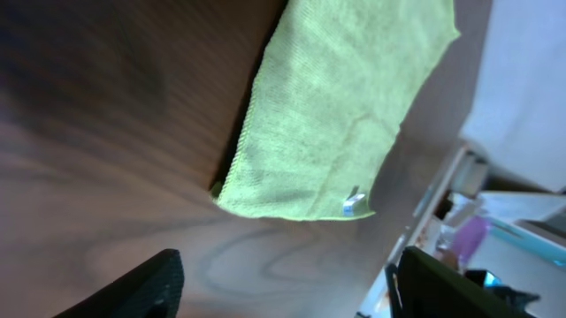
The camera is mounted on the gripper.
The cloth near (x=352, y=54) lies to the gripper's right.
The vertical component of the cloth near (x=352, y=54)'s offset from the gripper axis, in the wrist image, is 4.5 cm up.
Projected onto the approach axis, the distance from the fingertips to the cloth near (x=352, y=54) comes to 19.2 cm.
